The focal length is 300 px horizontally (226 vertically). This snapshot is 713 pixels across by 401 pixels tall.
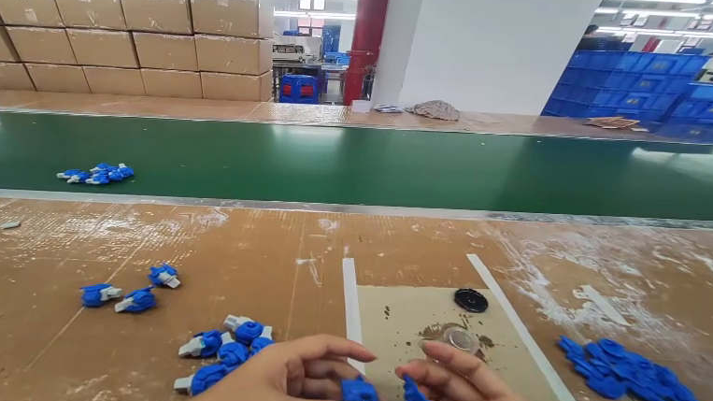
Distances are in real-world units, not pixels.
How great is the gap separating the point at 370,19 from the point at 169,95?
128.6cm

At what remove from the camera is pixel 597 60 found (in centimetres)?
167.5

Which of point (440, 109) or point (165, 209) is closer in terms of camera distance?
point (165, 209)

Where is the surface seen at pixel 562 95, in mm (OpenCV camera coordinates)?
(1261, -862, 1915)

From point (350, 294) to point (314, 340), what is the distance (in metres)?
0.132

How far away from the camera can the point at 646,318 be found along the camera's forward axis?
0.423m

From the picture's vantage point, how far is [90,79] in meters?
1.365

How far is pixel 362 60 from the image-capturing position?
1703 mm

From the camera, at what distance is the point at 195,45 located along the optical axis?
122.4 centimetres

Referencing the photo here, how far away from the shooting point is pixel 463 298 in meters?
0.393

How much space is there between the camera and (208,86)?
4.496 ft

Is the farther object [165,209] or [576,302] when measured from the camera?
[165,209]

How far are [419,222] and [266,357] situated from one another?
1.173 ft

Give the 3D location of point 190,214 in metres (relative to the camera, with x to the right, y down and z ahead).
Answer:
(-0.276, 0.032, 0.472)

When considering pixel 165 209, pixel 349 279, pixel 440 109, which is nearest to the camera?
pixel 349 279

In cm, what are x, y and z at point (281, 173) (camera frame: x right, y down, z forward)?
(-38.6, -18.4, 148.9)

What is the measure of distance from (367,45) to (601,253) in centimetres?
176.0

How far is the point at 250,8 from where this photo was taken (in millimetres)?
1110

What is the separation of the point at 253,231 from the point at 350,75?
177.1 cm

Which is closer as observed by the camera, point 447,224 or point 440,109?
point 447,224

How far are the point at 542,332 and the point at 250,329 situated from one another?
30.7 centimetres

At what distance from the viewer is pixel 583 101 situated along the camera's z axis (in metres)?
1.824

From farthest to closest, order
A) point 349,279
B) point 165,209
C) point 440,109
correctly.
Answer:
point 440,109 > point 165,209 > point 349,279
